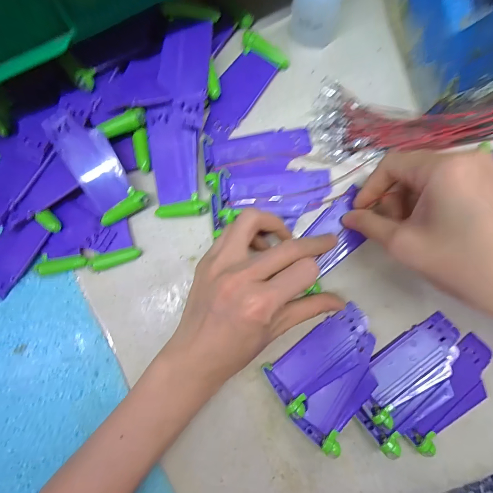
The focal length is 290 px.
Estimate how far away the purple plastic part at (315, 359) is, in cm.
22.2
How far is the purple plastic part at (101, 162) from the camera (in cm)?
22.9
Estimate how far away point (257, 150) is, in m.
0.234
